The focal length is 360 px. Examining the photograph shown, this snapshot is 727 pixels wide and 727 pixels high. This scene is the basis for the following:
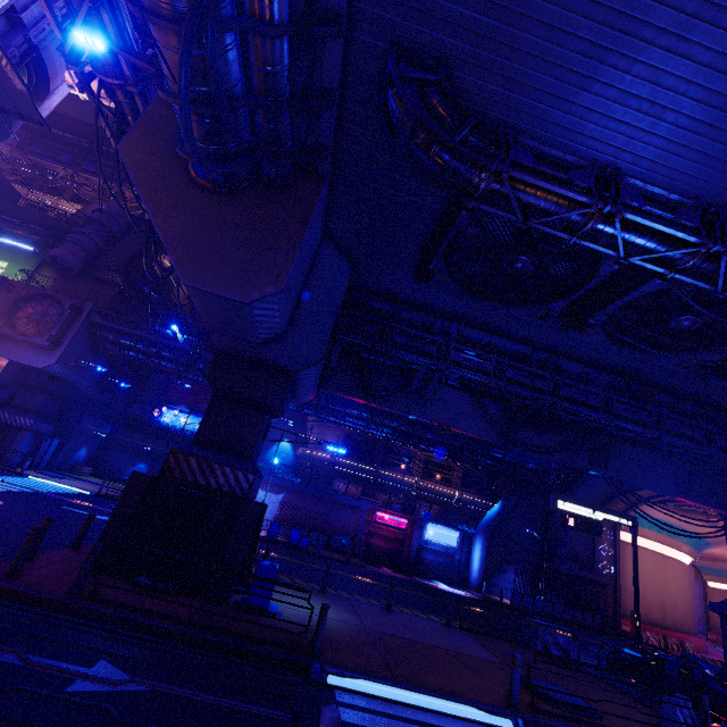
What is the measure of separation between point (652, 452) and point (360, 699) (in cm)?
1988

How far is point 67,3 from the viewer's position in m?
11.1

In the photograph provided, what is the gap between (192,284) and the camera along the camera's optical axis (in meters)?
9.34

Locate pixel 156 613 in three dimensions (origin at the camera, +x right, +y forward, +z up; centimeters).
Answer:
(-469, 823, -567)

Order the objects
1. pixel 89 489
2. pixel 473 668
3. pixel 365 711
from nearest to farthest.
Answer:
pixel 365 711, pixel 473 668, pixel 89 489

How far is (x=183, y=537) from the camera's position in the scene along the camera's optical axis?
35.2 ft

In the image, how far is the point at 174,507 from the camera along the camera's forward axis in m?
11.0

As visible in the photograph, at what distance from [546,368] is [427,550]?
25.5 metres

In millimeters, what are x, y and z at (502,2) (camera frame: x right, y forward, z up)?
(2690, 7027, 6972)

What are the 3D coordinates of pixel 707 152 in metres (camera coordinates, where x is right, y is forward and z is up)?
(7.96, 8.42, 4.88)

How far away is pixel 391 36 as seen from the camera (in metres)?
7.97

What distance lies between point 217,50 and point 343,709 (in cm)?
1328

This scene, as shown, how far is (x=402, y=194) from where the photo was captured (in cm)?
1163

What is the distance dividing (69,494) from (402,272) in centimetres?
2533

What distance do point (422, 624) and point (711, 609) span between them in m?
17.9

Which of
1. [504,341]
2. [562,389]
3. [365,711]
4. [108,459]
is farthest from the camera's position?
[108,459]

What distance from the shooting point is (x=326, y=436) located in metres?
43.0

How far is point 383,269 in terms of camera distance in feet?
50.2

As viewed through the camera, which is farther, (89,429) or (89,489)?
(89,429)

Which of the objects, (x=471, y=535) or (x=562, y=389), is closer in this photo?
(x=562, y=389)

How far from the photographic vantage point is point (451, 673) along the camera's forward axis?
32.7 ft

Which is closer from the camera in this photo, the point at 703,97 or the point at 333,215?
the point at 703,97

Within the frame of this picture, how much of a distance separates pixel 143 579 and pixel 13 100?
15947 mm
